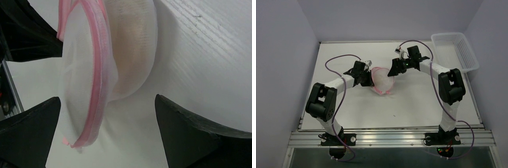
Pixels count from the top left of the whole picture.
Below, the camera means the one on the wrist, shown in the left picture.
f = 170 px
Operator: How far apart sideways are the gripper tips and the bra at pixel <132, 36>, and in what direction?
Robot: 1 inch to the right.
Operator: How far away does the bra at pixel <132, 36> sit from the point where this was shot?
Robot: Approx. 7 inches.
